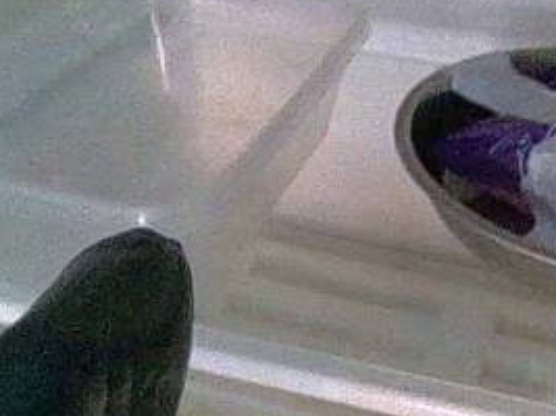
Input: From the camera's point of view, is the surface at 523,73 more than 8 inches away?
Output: Yes.
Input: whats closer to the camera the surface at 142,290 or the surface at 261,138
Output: The surface at 142,290.
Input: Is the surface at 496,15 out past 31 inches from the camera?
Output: No.
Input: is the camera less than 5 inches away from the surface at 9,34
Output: No.
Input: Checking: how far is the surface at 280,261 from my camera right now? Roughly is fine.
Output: 20 inches.
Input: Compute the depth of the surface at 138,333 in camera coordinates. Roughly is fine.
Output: 3 inches.
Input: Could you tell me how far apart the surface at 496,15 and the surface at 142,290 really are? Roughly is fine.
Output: 14 inches.
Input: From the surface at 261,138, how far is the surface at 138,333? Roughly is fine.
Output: 9 inches.
